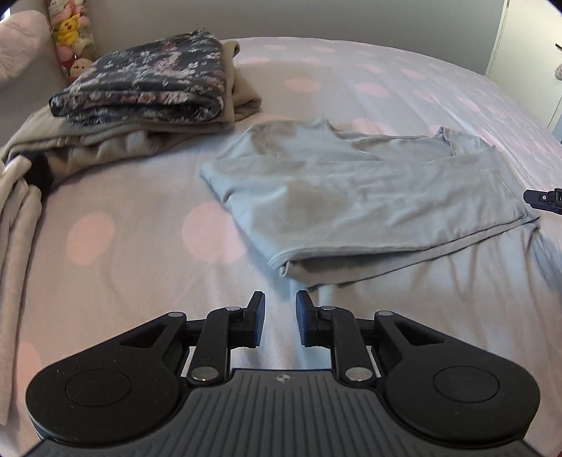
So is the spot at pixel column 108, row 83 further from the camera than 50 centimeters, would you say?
No.
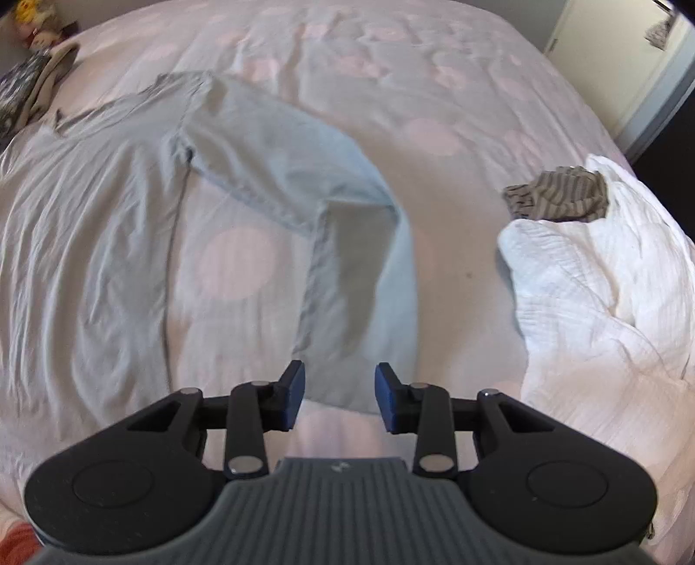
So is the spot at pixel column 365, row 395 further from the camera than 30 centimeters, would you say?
No.
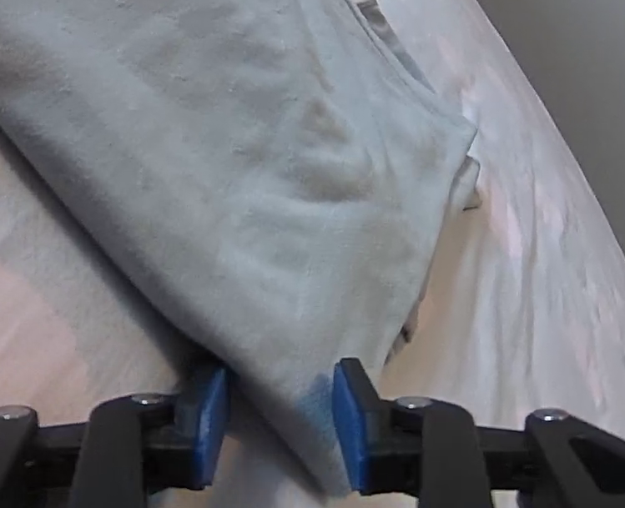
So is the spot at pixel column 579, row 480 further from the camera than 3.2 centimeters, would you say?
Yes.
